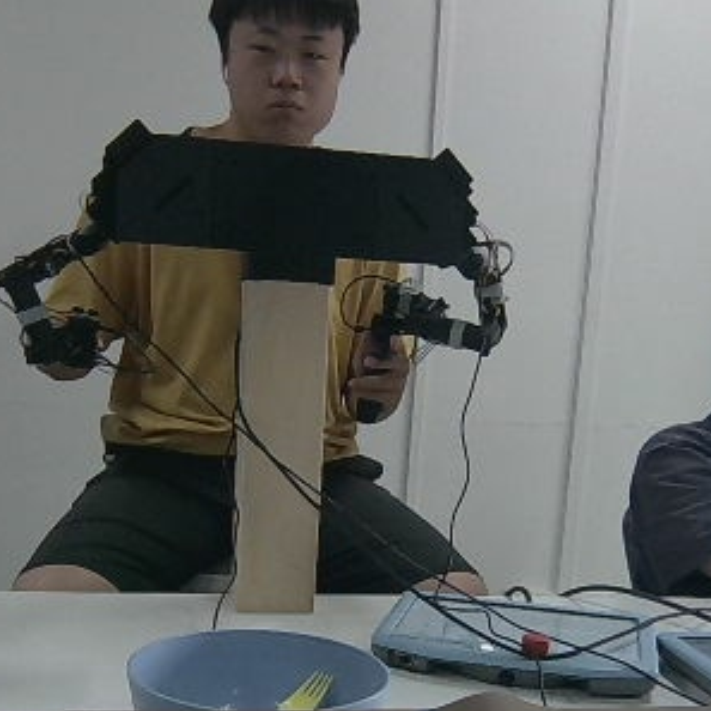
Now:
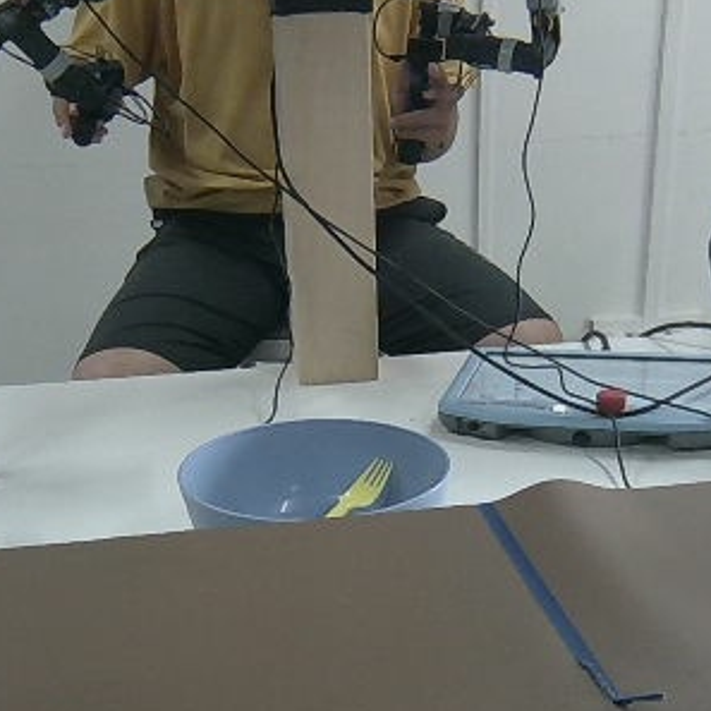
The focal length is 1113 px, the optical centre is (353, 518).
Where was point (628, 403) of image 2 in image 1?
[551, 647]
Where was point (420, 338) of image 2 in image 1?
[355, 581]
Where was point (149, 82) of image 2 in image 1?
[123, 330]
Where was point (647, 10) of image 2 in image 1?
[568, 320]
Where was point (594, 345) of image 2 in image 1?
[518, 599]
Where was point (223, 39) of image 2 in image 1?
[193, 300]
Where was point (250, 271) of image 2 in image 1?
[195, 506]
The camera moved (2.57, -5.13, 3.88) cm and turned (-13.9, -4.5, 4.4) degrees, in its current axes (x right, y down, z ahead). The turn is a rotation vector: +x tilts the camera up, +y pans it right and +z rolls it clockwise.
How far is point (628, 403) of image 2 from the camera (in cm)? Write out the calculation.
Same point in image 1: (551, 647)
Lens distortion: small
Without the rotation = (551, 647) rotated by (13.9, 4.5, -4.4) degrees = (643, 356)
Disparity in y = 356 - 403 = -47 px
Pixels from centre = 356 - 518 = -162 px
Depth = (focal length * move down - pixels from centre * move ahead) / disparity = (1113 * (-5.13) - (-162) * 3.88) / (-47) = (-5709.69 - (-628.56)) / (-47) = -5081.13 / (-47) = 108.1 cm
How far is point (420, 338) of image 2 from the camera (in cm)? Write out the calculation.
Same point in image 1: (355, 581)
Lens distortion: small
Without the rotation = (355, 581) rotated by (13.9, 4.5, -4.4) degrees = (438, 305)
Disparity in y = 305 - 338 = -33 px
Pixels from centre = 305 - 518 = -213 px
Depth = (focal length * move down - pixels from centre * move ahead) / disparity = (1113 * (-5.13) - (-213) * 3.88) / (-33) = (-5709.69 - (-826.44)) / (-33) = -4883.25 / (-33) = 148.0 cm
